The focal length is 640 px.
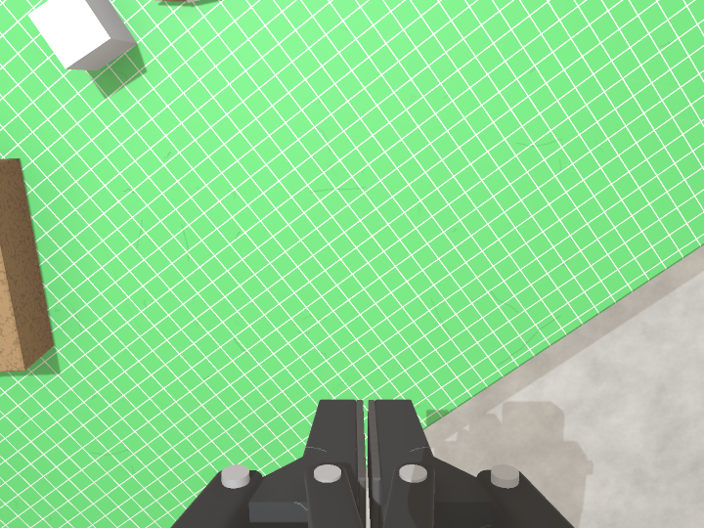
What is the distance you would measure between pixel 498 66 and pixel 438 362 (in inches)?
6.22

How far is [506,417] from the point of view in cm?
103.1

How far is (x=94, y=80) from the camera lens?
12.30 inches

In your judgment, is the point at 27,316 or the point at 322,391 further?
the point at 322,391

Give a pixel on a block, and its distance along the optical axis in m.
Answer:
(82,32), 0.273 m

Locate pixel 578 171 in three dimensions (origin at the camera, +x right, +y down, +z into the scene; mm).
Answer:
(115, -47, 325)

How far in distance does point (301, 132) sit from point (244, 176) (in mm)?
37

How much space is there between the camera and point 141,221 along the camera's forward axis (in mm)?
331

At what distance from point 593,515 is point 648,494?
0.323 feet

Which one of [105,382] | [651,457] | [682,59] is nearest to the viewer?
[682,59]

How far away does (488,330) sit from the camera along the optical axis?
1.141 ft

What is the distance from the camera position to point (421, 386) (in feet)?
1.17

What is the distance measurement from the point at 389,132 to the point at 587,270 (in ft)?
0.42

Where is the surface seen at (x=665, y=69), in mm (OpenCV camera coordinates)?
(153, -95, 312)

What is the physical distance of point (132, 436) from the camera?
1.197 ft

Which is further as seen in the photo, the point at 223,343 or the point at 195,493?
the point at 195,493

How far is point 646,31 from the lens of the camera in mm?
307

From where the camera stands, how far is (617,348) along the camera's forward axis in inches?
39.35
